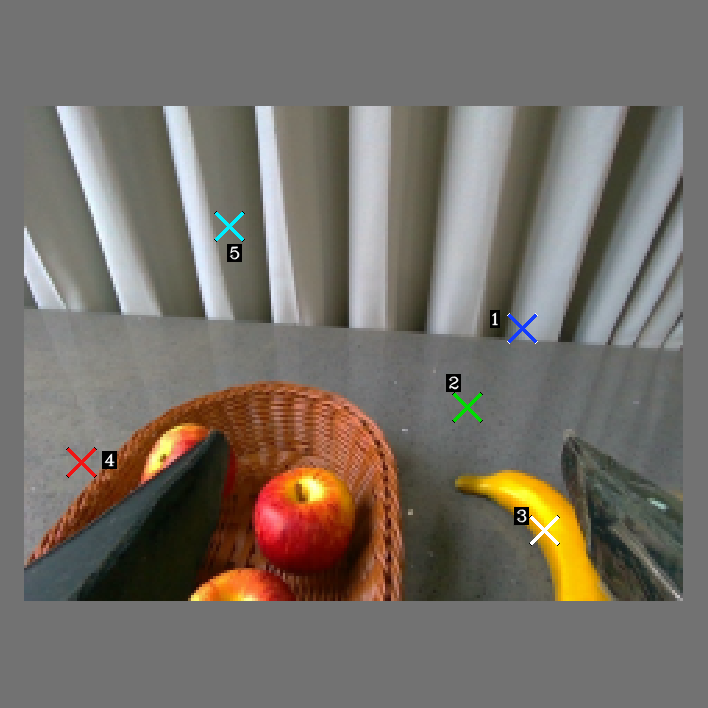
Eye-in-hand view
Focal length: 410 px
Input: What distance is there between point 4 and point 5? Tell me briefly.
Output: Estimated: 38.3 cm.
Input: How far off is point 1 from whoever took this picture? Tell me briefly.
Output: Its depth is about 68.2 cm.
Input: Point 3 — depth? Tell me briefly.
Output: Estimated at 33.3 cm.
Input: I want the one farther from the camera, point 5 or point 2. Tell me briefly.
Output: point 5
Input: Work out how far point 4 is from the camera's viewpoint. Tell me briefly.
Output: 43.6 cm.
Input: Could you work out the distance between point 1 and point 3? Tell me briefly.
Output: 41.8 cm
